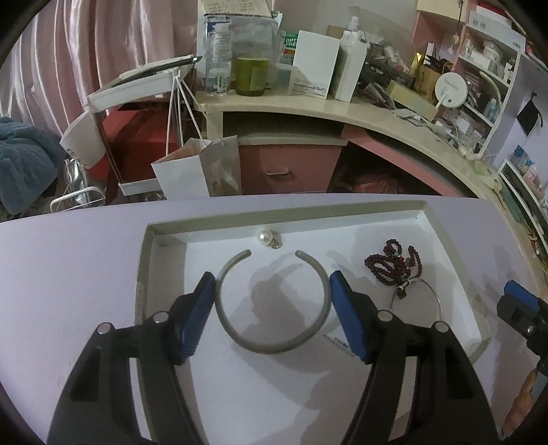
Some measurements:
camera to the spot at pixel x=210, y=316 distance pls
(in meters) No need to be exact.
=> about 0.13 meters
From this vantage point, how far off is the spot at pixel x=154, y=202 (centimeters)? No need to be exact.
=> about 19 centimeters
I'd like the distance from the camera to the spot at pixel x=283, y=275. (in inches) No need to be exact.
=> about 6 inches
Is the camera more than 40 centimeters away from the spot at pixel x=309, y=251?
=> no
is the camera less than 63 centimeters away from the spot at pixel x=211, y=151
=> yes
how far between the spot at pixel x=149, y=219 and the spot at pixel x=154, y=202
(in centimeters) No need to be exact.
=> about 2 centimeters
